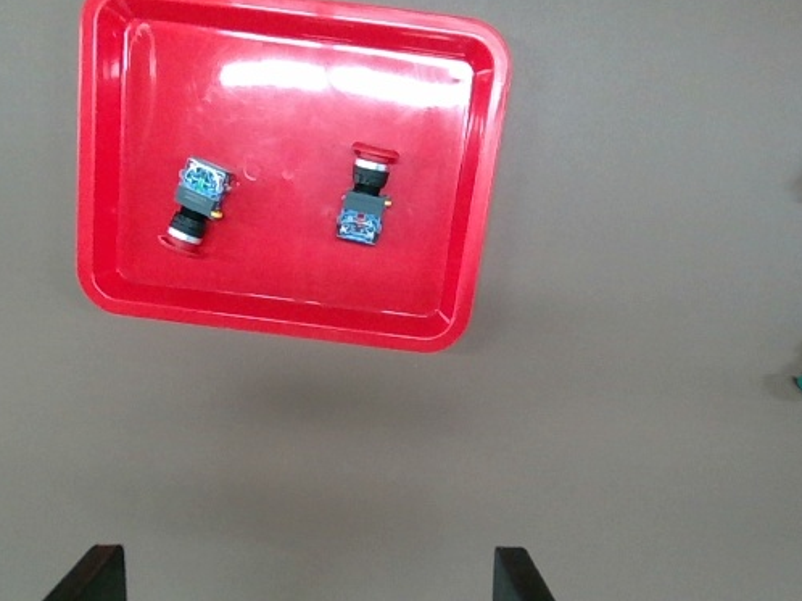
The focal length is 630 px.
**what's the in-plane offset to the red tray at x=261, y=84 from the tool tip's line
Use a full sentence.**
To face the red tray at x=261, y=84 head-on, the hand should translate 64 millimetres to the left and 227 millimetres up.

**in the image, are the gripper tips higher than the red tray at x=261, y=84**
No.

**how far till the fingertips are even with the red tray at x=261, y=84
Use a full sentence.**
For the fingertips to be even with the red tray at x=261, y=84, the arm must advance 367 millimetres.

